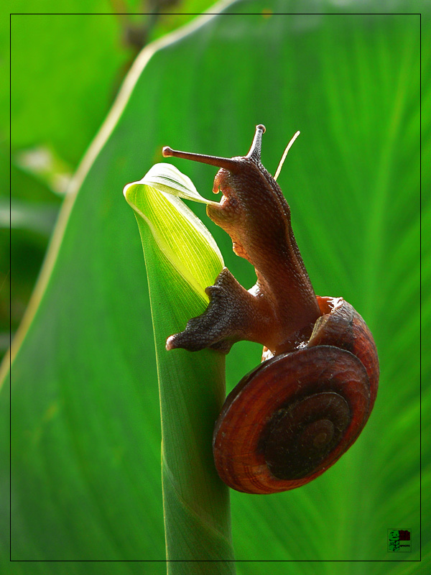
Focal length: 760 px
Operator: How wide do my fingers need to spread to hold the snail at (x=292, y=337)? Reply in plain English.
Robot: In reality, the snail at (x=292, y=337) is 3 cm wide.
Operator: What does the brown snail shell at (x=299, y=406) measure lengthwise? Reply in plain English.
Robot: End to end, the brown snail shell at (x=299, y=406) spans about 3 cm.
Operator: What's the span of the snail at (x=292, y=337) along its longest direction? Reply in plain English.
Robot: The estimate for the length of the snail at (x=292, y=337) is 5 cm.
Operator: Guess how far the green stem at (x=188, y=432) is from the lens. Reply in plain English.
Robot: Seen from the camera, the green stem at (x=188, y=432) lies at a depth of 11 cm.
Operator: The green stem at (x=188, y=432) and the snail at (x=292, y=337): distance? Reply in plain English.
Robot: distance from the green stem at (x=188, y=432) to the snail at (x=292, y=337) is roughly 2 cm
